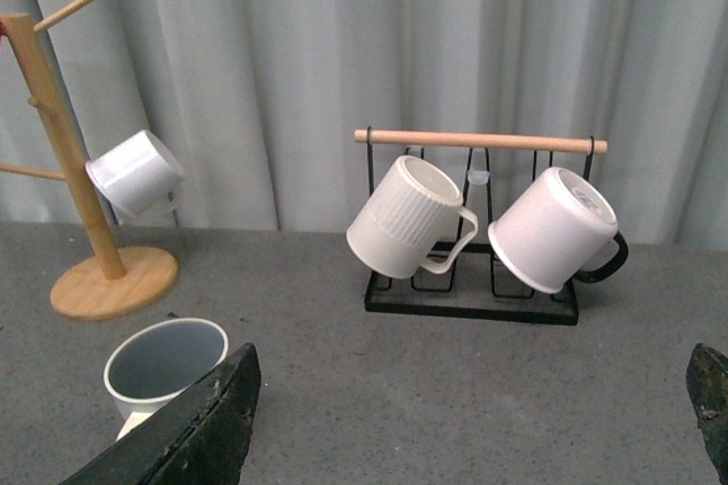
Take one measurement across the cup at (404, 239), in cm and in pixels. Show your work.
Actual size ≈ 11.4 cm
Opposite edges: (380, 273), (449, 179)
Apparent size = √((449 − 380)² + (273 − 179)²) = 117 px
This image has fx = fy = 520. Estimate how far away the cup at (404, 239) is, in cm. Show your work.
Distance from the camera = focal length × actual size / apparent size = 520 × 11.4 / 117 = 50.7 cm
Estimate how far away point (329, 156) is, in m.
0.648
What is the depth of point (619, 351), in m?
0.507
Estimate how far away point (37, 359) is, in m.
0.492
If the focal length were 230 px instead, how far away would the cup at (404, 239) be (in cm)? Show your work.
Distance from the camera = focal length × actual size / apparent size = 230 × 11.4 / 117 = 22.4 cm
